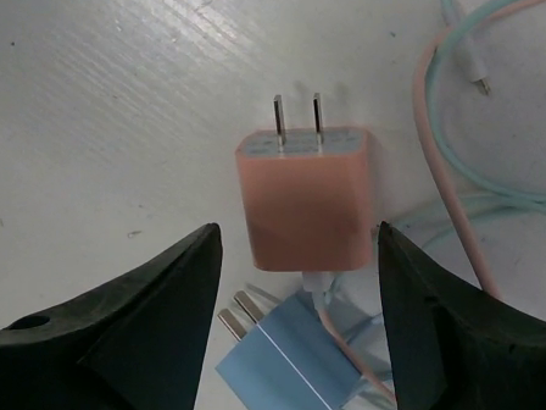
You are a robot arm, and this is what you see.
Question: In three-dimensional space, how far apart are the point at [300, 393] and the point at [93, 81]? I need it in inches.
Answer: around 5.4 in

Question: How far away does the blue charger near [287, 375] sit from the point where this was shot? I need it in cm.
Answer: around 18.2 cm

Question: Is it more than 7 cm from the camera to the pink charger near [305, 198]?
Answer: yes

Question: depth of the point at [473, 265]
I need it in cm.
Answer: around 18.0 cm

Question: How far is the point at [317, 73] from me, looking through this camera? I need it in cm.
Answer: around 15.7 cm

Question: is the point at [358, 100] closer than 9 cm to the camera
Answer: no

